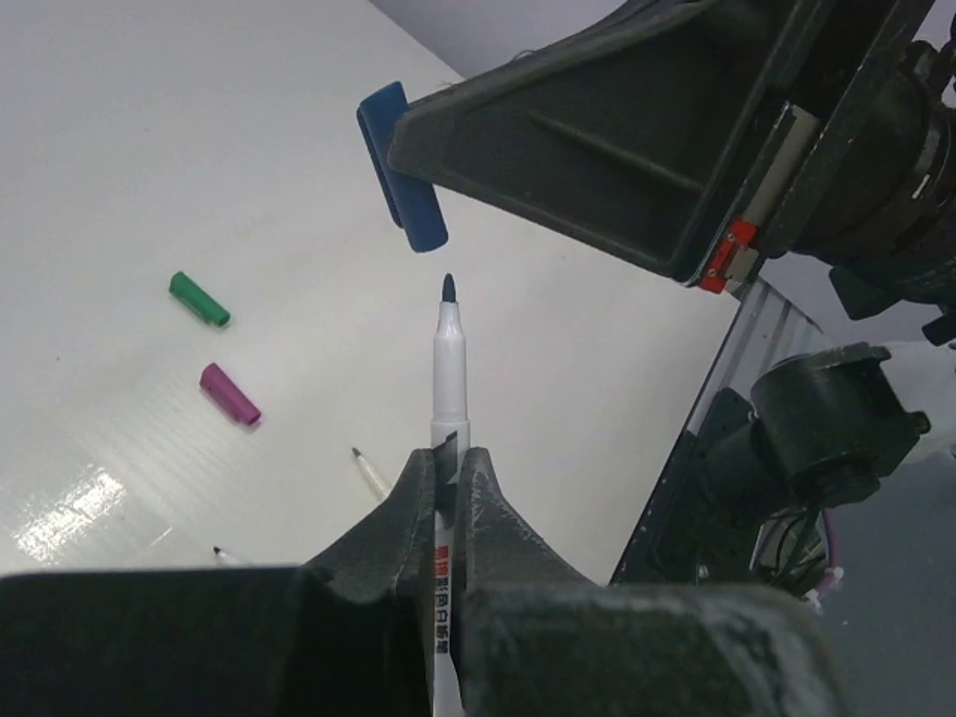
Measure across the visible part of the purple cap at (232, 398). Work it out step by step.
Physical size ~ 4.3 cm
Edges: (204, 370), (256, 422)
Size in the image = sqrt((256 - 204)**2 + (422 - 370)**2) = 74 px
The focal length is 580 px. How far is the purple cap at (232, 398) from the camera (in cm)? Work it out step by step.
Distance = focal length * physical size / size in the image = 580 * 4.3 / 74 = 33.7 cm
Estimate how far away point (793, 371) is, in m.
0.36
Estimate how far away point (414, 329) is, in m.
0.42
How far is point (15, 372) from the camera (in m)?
0.30
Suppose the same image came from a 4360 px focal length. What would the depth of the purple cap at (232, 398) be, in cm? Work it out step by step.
Distance = focal length * physical size / size in the image = 4360 * 4.3 / 74 = 253.4 cm
